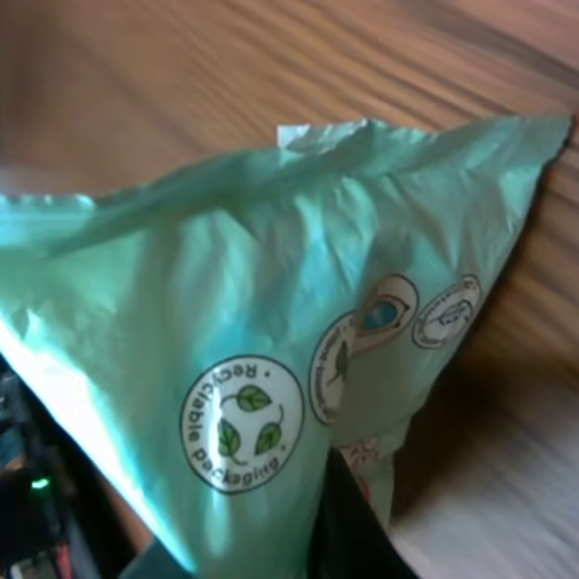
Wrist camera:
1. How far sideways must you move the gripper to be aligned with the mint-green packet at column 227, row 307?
Left 6 millimetres.
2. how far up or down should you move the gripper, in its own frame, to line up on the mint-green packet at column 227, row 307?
Up 38 millimetres.
